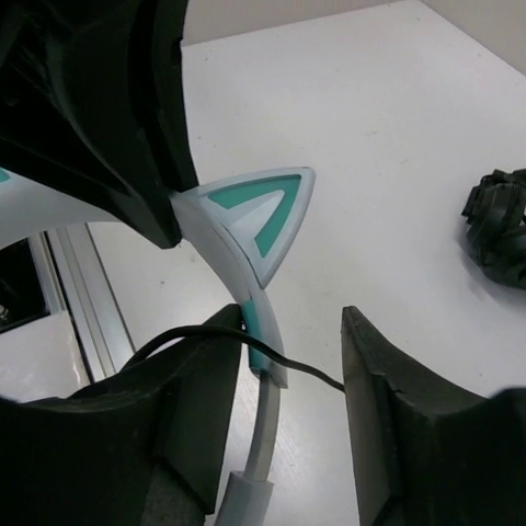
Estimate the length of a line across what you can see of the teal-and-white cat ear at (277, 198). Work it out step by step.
Actual size ~ 4.0 cm
Opposite edges: (232, 235), (313, 171)
Size in pixels = sqrt((313 - 232)**2 + (235 - 171)**2) = 103 px
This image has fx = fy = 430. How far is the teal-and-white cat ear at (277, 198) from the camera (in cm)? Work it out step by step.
Distance from the camera = focal length * actual size / size in pixels = 430 * 4.0 / 103 = 16.7 cm
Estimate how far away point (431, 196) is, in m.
0.521
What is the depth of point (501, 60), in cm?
71.9
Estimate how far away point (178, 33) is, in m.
0.124
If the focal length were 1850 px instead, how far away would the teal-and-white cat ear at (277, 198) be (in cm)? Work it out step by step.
Distance from the camera = focal length * actual size / size in pixels = 1850 * 4.0 / 103 = 71.8 cm
